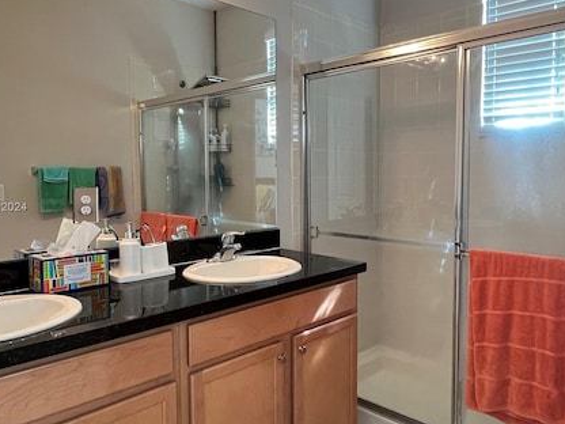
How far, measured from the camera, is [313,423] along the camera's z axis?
176 cm

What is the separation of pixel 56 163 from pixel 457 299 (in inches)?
64.5

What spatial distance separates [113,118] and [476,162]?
1839mm

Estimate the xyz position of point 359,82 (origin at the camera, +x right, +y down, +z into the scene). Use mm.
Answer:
(441, -745, 2654)

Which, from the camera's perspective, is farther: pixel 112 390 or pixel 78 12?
pixel 78 12

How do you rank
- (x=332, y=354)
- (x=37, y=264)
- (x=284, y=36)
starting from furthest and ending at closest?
(x=284, y=36) → (x=332, y=354) → (x=37, y=264)

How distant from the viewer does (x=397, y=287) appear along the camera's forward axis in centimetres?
283

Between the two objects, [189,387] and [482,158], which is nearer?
[189,387]

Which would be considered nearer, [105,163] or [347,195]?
[105,163]

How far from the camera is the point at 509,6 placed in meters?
2.39

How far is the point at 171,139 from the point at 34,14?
0.63 m

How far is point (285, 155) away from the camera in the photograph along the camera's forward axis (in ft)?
7.66

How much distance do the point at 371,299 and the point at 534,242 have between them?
3.14 feet

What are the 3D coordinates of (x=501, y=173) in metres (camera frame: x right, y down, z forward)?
(1.16, -0.20, 2.44)

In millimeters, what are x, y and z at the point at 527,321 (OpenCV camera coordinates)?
(898, 400, 1692)

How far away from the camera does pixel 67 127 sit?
1.58 m

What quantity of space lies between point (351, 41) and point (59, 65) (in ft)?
5.57

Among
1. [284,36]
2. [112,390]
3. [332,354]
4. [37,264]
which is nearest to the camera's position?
[112,390]

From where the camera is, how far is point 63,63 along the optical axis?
5.12 feet

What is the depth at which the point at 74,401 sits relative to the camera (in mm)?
1115

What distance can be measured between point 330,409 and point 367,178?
55.5 inches

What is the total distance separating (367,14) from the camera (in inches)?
111

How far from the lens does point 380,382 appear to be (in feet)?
8.48
